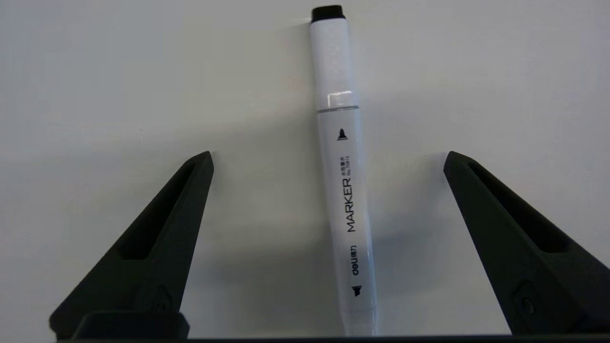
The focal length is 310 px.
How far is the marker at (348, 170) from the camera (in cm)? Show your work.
Real span ≈ 1.6 cm
Endpoints: (323, 172), (364, 169)
Span in pixels = √((364 - 323)² + (172 - 169)²) = 41 px
Depth = focal length · real span / span in pixels = 310 · 1.6 / 41 = 12.1 cm
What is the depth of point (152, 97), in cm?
12.9
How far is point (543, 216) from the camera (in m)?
0.083
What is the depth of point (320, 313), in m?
0.142
